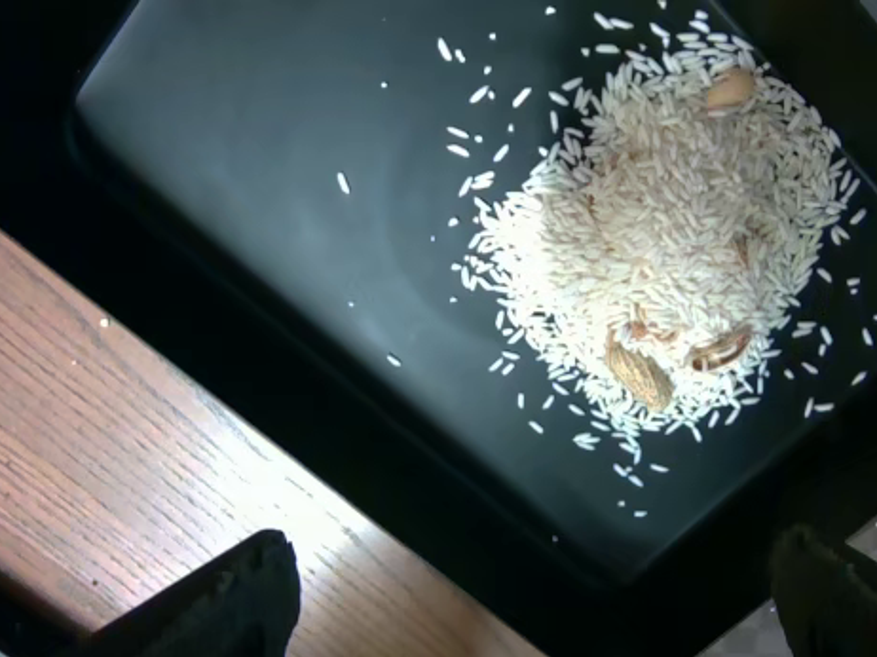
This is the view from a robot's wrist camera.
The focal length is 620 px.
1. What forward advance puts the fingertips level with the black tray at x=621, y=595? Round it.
10 centimetres
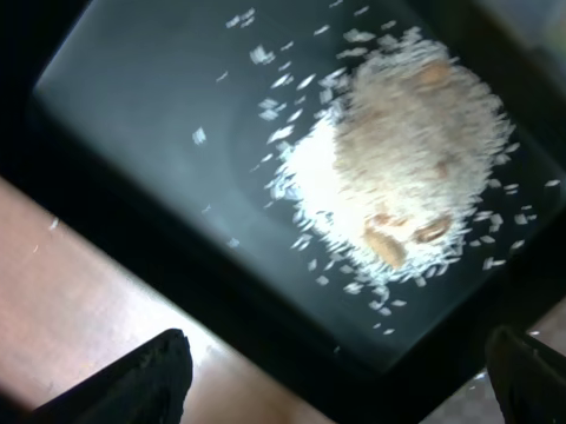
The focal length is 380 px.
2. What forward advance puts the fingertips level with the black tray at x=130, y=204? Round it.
11 centimetres
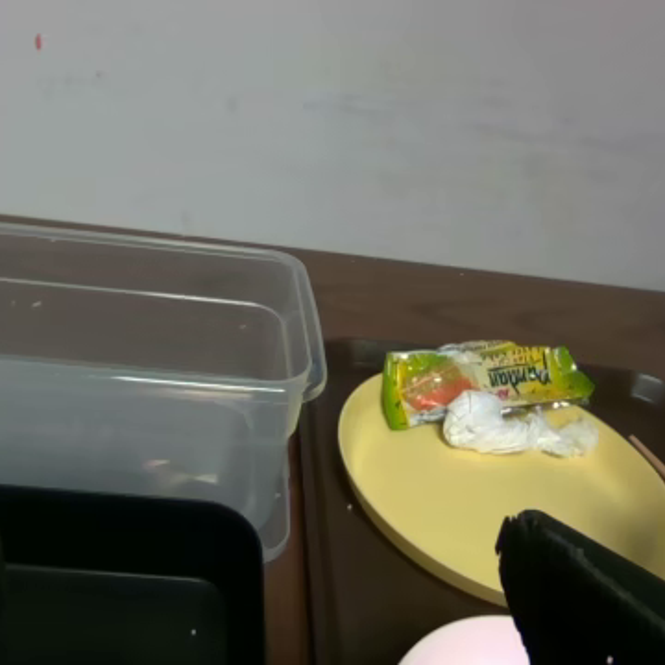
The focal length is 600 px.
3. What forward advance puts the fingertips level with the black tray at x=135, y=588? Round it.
12 centimetres
